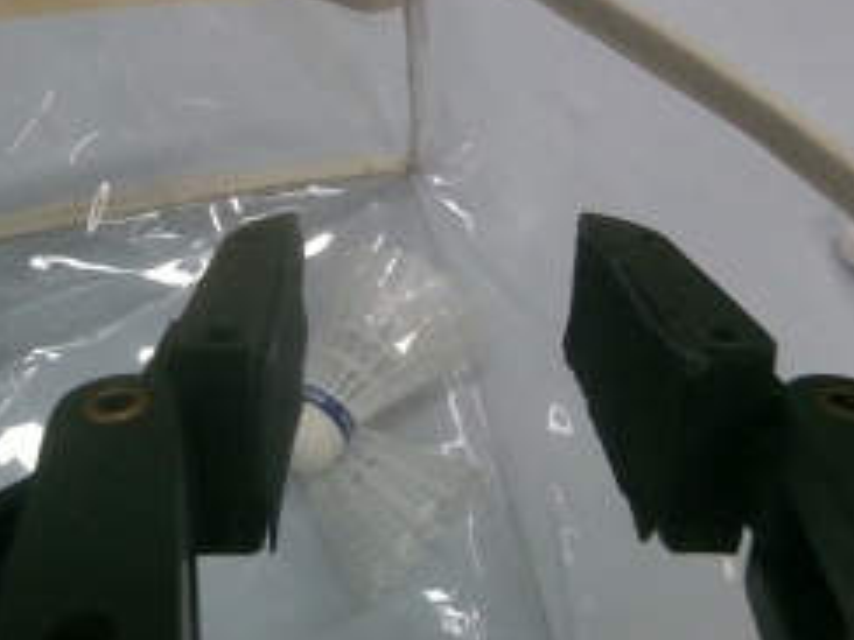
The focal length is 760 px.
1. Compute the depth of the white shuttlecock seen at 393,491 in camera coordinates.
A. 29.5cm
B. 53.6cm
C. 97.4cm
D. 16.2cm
A.
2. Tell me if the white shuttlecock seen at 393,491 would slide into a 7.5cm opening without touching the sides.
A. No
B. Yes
B.
